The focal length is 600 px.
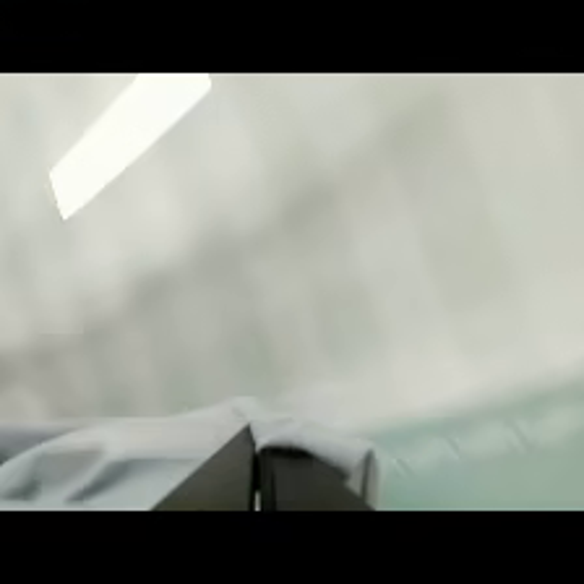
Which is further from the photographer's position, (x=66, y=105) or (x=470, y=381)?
(x=66, y=105)

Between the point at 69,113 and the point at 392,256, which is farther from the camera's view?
the point at 69,113

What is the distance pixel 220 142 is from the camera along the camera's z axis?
0.369 meters

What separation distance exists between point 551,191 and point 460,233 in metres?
0.043

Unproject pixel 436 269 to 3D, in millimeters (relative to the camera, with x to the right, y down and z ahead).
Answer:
(93, -28, 302)

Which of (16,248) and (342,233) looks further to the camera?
(16,248)

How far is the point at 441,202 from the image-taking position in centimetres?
29.3

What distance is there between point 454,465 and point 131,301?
26.1 centimetres

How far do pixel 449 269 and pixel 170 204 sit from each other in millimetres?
198

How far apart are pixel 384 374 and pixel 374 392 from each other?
0.013 m

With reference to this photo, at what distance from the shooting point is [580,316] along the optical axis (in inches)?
10.52

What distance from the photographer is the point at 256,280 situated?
1.238ft

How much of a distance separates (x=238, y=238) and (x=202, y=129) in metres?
0.072

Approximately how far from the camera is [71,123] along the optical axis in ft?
1.527

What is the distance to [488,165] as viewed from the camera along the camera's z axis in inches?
10.82

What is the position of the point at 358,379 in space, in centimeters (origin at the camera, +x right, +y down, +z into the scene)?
(6.0, 3.1, 34.3)

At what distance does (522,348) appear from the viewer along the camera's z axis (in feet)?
0.934

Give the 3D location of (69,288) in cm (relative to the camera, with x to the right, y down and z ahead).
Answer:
(-15.5, -3.1, 50.3)

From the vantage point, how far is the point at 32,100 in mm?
490

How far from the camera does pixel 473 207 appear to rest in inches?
11.17

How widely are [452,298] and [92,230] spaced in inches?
11.34
